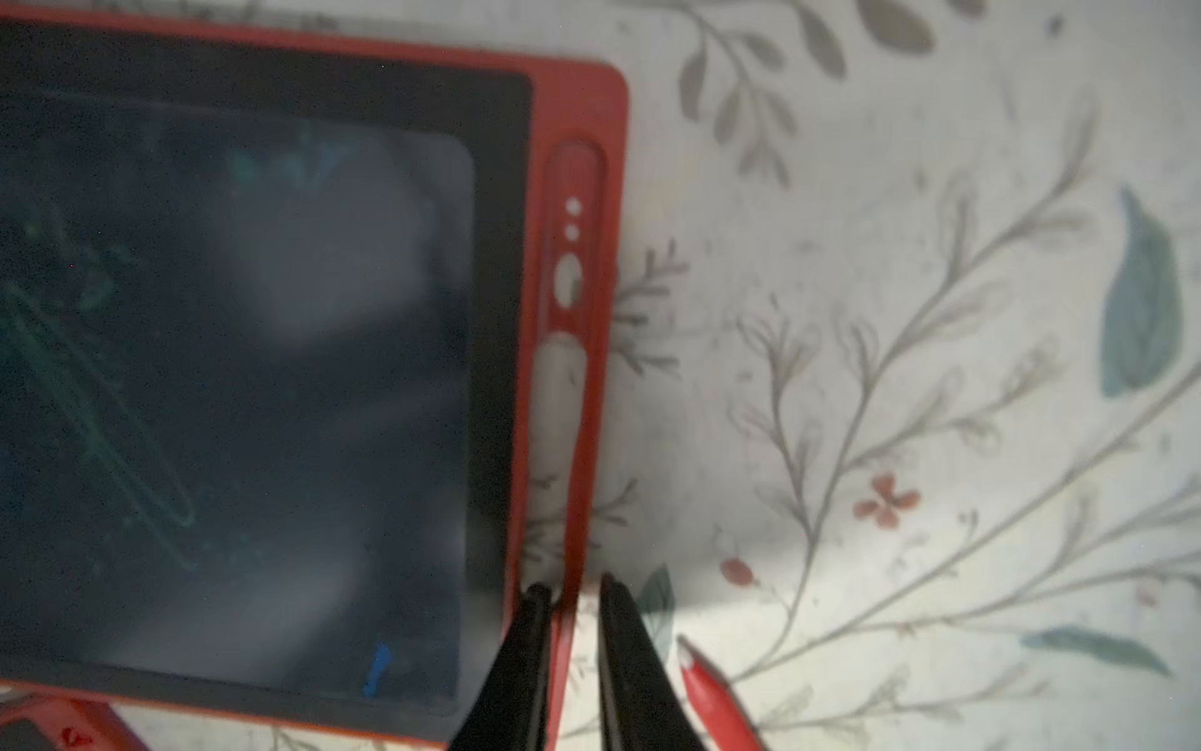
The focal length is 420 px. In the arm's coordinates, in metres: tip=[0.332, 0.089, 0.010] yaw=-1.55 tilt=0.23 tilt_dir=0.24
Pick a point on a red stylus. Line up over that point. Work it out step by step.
Red stylus: at (723, 718)
Spot straight below the gripper: (585, 605)
Error right in the picture ≈ 0.034 m
Error up in the picture ≈ -0.028 m
Picture right, in the arm's axes = (cos(yaw), sin(yaw)) = (cos(-1.55), sin(-1.55)) = (0.021, -1.000)
Picture up, in the arm's axes = (-sin(yaw), cos(yaw)) = (1.000, 0.021)
Move = error right × picture right + error up × picture up = 0.034 × (0.021, -1.000) + (-0.028) × (1.000, 0.021) = (-0.027, -0.035) m
New position = tip + move = (0.332, 0.089) + (-0.027, -0.035) = (0.305, 0.054) m
Length of the move = √((-0.027)² + (-0.035)²) = 0.044 m
Already lined up (within 0.02 m)? 0.044 ≥ 0.02, so no
